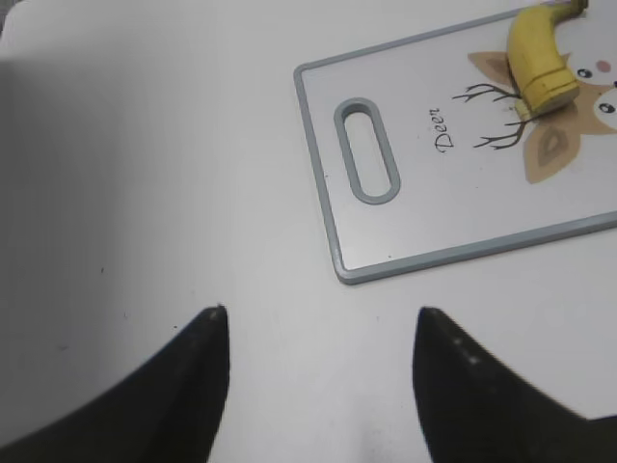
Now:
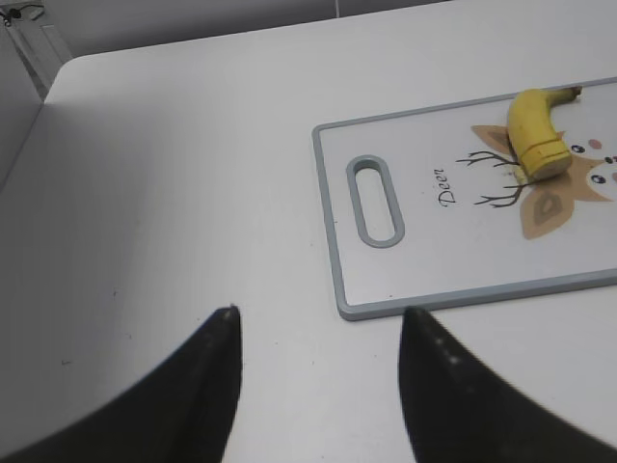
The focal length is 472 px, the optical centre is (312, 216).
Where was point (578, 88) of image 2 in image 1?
[585, 1]
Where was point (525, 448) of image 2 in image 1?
on the gripper
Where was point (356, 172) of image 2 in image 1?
[344, 118]
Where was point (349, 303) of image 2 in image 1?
[347, 267]
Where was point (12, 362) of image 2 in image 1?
[8, 352]
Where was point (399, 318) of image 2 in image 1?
[399, 278]
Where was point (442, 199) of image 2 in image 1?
[438, 143]
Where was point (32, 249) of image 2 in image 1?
[9, 230]
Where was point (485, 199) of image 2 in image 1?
[485, 140]
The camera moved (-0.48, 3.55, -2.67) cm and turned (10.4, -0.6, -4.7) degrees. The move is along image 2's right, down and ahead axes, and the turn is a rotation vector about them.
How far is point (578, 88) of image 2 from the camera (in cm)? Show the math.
Match in image 1: (585, 1)
Lens distortion: small
Corrected for the turn = (585, 1) rotated by (-10.4, 0.6, 4.7) degrees = (588, 118)
Shift in y = 118 - 88 = 30 px
Pixels from centre = 118 - 216 = -98 px
Depth = (focal length * move down - pixels from centre * move ahead) / shift = (472 * 3.55 - (-98) * (-2.67)) / 30 = (1675.6 - 261.66) / 30 = 1413.94 / 30 = 47.1 cm
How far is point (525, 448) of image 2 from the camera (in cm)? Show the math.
Match in image 1: it moves with the camera, so can't triangulate
Depth: about 6.3 cm
